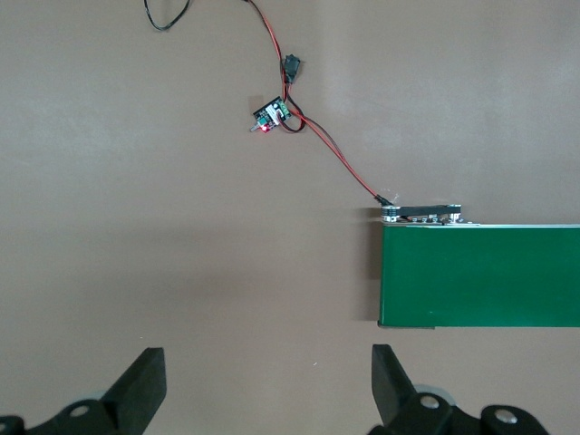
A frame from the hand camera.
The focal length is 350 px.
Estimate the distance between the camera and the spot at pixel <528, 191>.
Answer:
21.4 in
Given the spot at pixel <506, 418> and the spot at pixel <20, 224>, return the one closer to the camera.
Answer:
The spot at pixel <506, 418>
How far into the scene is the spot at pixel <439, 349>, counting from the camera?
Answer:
23.1 in
